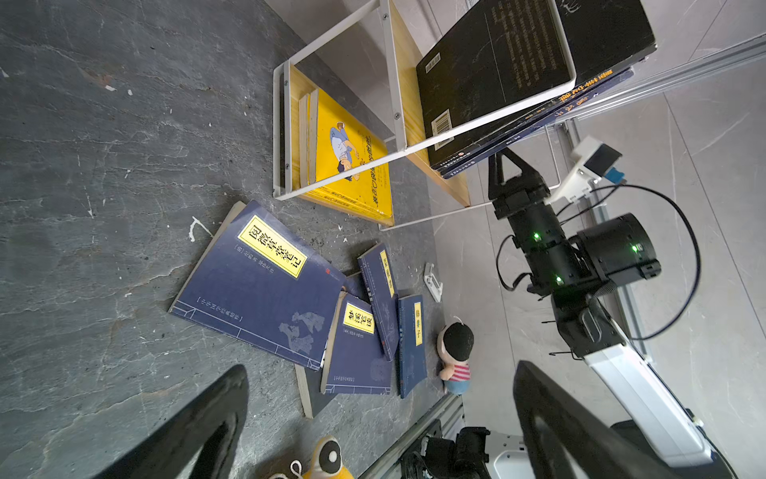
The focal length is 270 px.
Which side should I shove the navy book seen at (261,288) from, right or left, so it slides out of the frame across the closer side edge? right
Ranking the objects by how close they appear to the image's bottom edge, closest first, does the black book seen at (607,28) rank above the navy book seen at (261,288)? no
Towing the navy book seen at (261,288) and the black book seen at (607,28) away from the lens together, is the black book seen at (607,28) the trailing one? yes
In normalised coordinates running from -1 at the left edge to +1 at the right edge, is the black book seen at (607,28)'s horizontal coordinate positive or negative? positive
